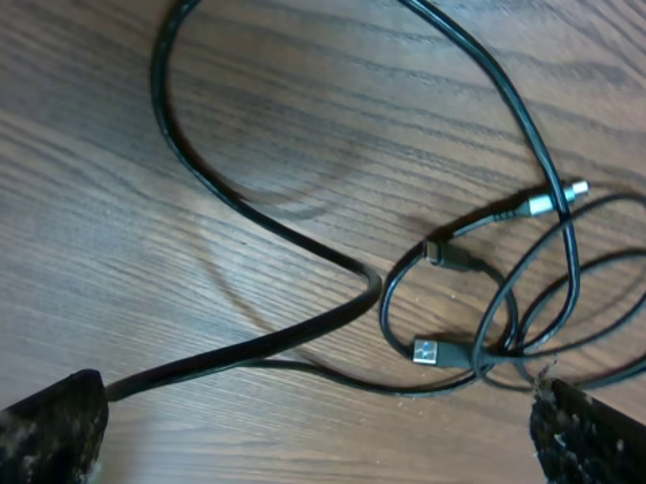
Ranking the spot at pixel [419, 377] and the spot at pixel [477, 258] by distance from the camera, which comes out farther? the spot at pixel [419, 377]
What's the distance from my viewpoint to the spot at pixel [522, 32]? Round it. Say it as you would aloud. sixteen centimetres
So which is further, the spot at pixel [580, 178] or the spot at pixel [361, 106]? the spot at pixel [580, 178]
